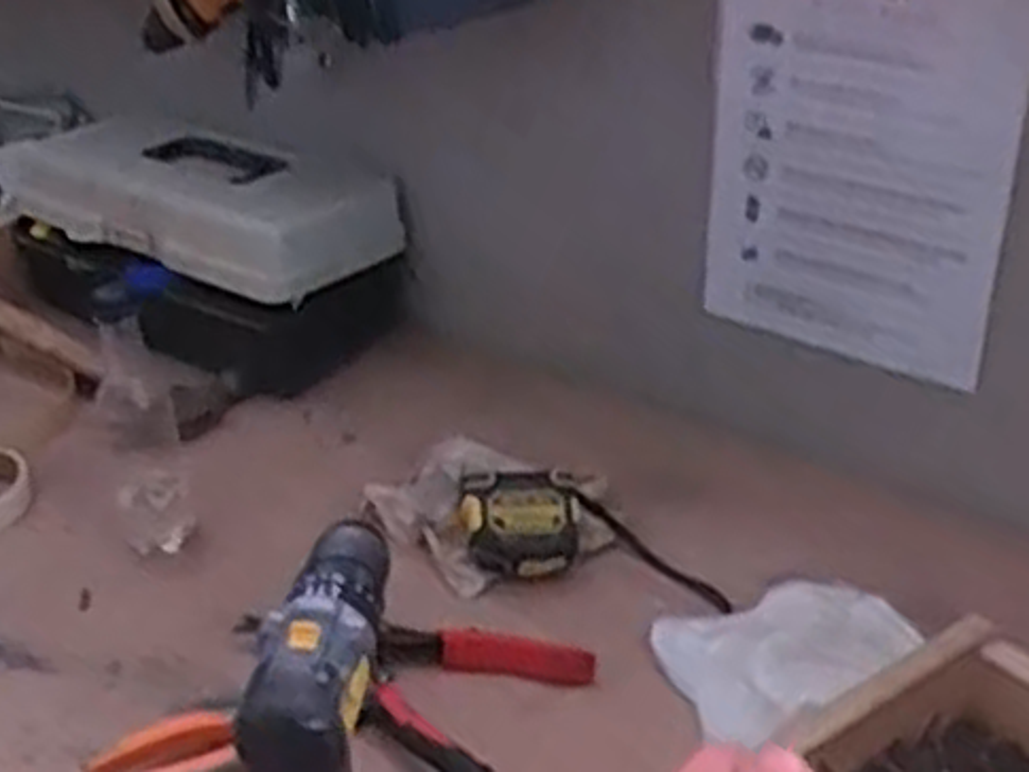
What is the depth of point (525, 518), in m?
1.019
